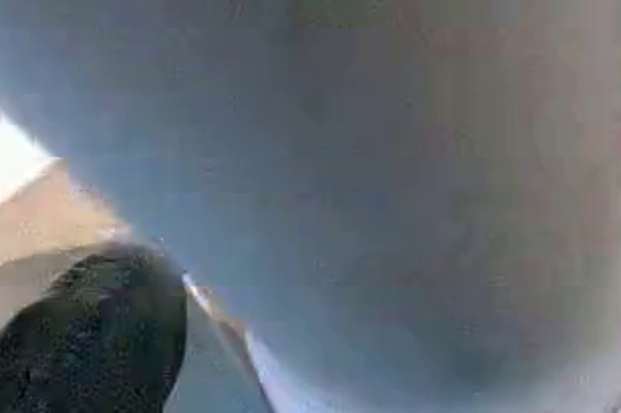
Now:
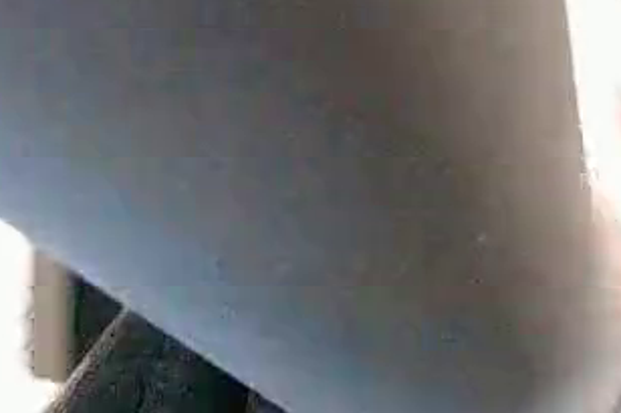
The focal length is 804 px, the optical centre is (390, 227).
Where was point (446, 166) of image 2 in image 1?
moved
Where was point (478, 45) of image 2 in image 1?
moved
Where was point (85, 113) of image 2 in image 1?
moved
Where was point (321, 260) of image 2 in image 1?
moved
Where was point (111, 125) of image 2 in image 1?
moved
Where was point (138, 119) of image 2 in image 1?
moved
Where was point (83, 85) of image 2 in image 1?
moved
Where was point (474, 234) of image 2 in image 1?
moved
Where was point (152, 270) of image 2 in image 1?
moved
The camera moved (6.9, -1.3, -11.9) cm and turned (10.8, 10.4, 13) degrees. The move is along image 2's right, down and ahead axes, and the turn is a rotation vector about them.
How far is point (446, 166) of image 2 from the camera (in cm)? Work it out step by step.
Match in image 1: it moved, so can't triangulate
Depth by eye ≈ 5.5 cm
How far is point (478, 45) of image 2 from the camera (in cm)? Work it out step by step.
Match in image 1: it moved, so can't triangulate
Depth by eye ≈ 5.0 cm
